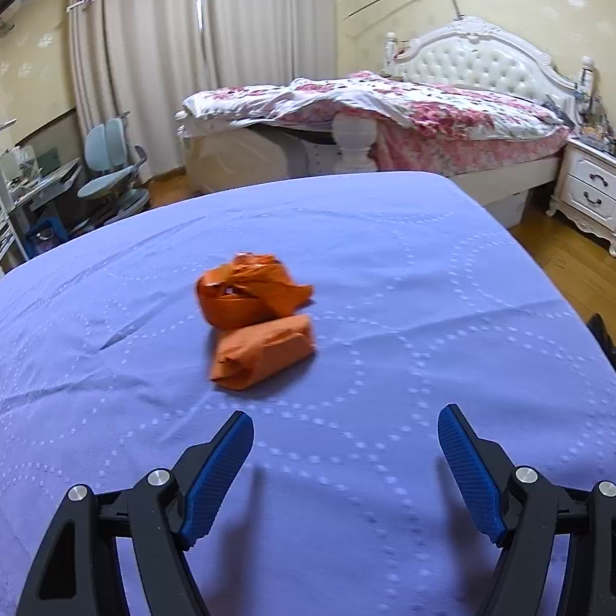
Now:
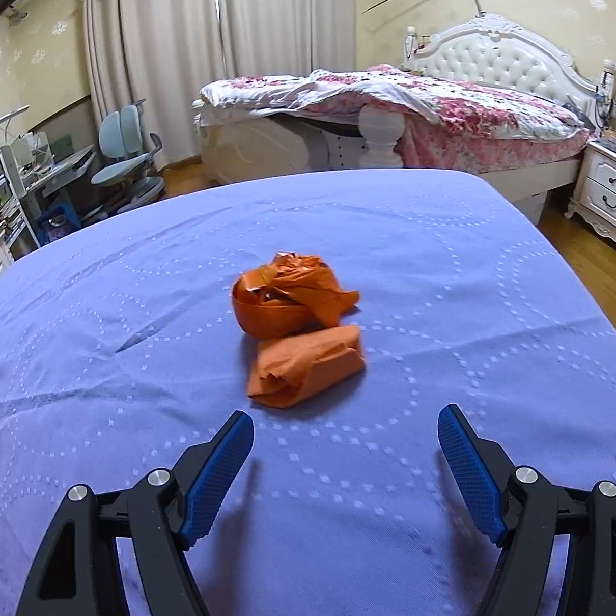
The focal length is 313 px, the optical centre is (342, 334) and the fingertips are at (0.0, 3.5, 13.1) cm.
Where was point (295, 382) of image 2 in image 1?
[249, 365]
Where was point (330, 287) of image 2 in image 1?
[280, 281]
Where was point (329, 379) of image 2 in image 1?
[279, 362]
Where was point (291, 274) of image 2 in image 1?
[246, 271]
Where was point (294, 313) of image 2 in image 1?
[250, 306]
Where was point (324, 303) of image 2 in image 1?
[275, 295]
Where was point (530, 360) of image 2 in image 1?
[478, 341]
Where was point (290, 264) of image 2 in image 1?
[246, 262]
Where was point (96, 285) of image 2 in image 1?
[83, 292]
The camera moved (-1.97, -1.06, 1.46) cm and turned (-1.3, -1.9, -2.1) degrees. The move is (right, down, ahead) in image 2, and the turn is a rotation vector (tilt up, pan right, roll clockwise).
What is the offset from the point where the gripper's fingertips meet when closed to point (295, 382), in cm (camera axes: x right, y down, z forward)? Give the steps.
In image 1: (249, 365)
Lens distortion: small
With the camera's turn undone = (249, 365) rotated by (1.3, 1.9, 2.1) degrees = (259, 354)
Disparity in x = 259 - 295 = -36 px
Pixels from centre = 259 - 342 = -83 px
Depth = (focal length * move right - pixels from centre * move ahead) / disparity = (313 * (-1.97) - (-83) * 1.46) / (-36) = (-616.61 - (-121.18)) / (-36) = -495.43 / (-36) = 13.8 cm
Right of the camera = (x - centre x) * depth / focal length = (295 - 342) * 13.8 / 313 = -2.1 cm
Down from the camera = (y - centre y) * depth / focal length = (382 - 334) * 13.8 / 313 = 2.1 cm
From the fingertips = (right, down, depth) - fingertips = (-2.1, 2.1, 13.8) - (0.0, 3.5, 13.1) = (-2.1, -1.4, 0.7) cm
Between the fingers? maybe
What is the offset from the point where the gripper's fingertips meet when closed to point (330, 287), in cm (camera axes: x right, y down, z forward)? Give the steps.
In image 1: (280, 281)
Lens distortion: small
With the camera's turn undone = (280, 281) rotated by (1.3, 1.9, 2.1) degrees = (293, 272)
Disparity in x = 293 - 330 = -37 px
Pixels from centre = 293 - 342 = -49 px
Depth = (focal length * move right - pixels from centre * move ahead) / disparity = (313 * (-1.97) - (-49) * 1.46) / (-37) = (-616.61 - (-71.54)) / (-37) = -545.07 / (-37) = 14.7 cm
Right of the camera = (x - centre x) * depth / focal length = (330 - 342) * 14.7 / 313 = -0.6 cm
Down from the camera = (y - centre y) * depth / focal length = (287 - 334) * 14.7 / 313 = -2.2 cm
From the fingertips = (right, down, depth) - fingertips = (-0.6, -2.2, 14.7) - (0.0, 3.5, 13.1) = (-0.6, -5.7, 1.6) cm
Between the fingers? no
